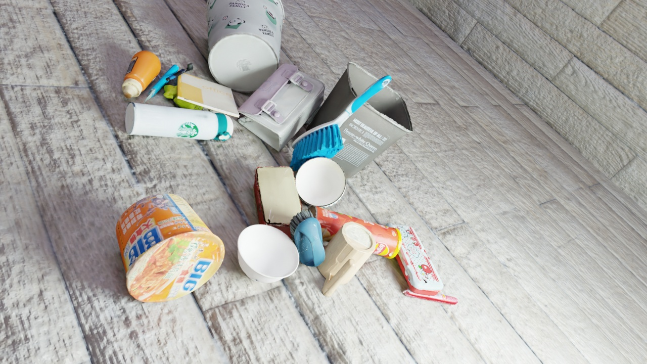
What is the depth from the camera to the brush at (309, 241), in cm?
88.2
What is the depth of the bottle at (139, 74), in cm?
106.5
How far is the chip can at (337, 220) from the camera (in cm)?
101.7
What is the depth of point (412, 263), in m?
1.04
